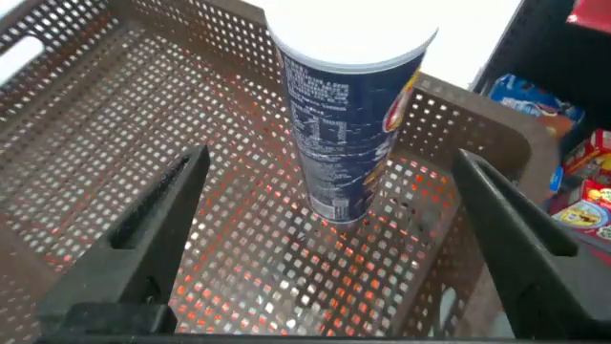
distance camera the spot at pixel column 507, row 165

Approx. 248 millimetres.

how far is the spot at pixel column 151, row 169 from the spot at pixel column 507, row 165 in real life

Approx. 332 millimetres.

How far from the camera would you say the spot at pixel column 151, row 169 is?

Approx. 325 millimetres.

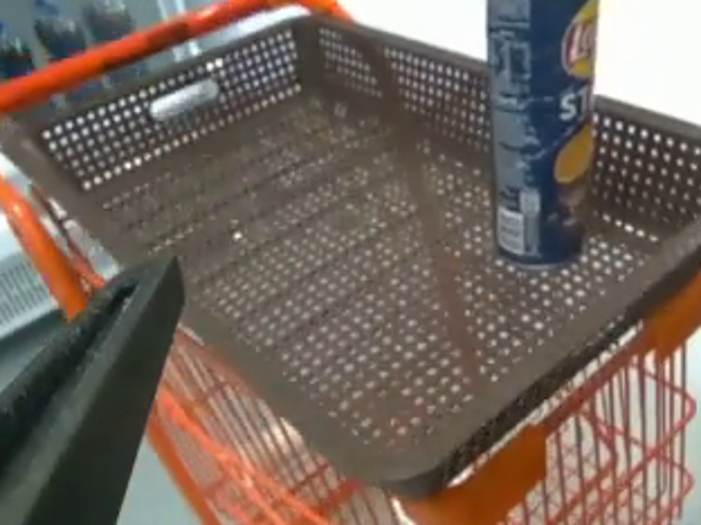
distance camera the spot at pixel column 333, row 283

Approx. 544 millimetres.

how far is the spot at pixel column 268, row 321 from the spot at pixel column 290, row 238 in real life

Approx. 84 millimetres.

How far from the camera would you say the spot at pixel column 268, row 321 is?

Approx. 531 millimetres.

